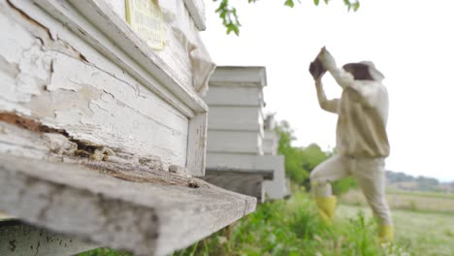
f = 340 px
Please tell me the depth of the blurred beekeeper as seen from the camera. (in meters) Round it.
3.2
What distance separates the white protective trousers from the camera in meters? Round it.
3.2
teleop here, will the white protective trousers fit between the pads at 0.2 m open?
Nope.
